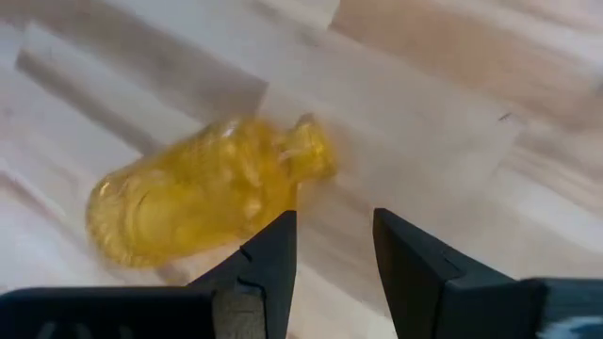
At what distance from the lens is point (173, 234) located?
150 millimetres

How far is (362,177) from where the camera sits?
178mm

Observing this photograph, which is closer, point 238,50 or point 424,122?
point 424,122

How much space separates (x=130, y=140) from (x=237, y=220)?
5.44 inches

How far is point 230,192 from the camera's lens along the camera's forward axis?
0.472 feet

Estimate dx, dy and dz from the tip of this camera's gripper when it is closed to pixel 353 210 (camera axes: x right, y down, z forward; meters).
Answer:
(0.016, 0.005, 0.070)

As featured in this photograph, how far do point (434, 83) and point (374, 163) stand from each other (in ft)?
0.177

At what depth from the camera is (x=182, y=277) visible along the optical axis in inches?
8.57

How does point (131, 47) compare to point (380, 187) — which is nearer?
point (380, 187)

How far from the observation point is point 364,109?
17.6 centimetres

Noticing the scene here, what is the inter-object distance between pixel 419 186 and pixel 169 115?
17.5 centimetres

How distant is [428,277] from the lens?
0.067 metres

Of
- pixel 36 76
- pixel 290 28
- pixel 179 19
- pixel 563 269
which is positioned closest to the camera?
pixel 563 269

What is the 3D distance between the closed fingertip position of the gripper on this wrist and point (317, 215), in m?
0.078

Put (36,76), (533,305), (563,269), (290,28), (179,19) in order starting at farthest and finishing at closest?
(36,76)
(179,19)
(290,28)
(563,269)
(533,305)

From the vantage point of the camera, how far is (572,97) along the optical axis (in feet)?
0.480

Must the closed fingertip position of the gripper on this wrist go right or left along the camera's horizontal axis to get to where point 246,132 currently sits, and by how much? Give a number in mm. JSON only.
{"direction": "left", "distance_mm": 40}

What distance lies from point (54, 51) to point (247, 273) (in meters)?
0.299

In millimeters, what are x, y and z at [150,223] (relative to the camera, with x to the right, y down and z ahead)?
(-77, 26, 149)

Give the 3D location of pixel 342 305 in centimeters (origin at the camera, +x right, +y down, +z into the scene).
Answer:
(2.1, 8.1, 18.3)

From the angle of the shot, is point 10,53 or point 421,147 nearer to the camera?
point 421,147

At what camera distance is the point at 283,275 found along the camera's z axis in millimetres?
77

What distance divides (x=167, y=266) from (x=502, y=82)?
0.792ft

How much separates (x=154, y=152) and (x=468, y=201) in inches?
8.18

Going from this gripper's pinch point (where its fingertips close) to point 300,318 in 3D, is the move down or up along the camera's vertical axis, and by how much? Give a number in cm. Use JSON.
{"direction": "down", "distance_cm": 7.5}

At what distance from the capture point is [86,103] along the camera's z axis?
0.794 feet

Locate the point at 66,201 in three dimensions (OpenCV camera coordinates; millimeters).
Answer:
(-201, 26, 251)
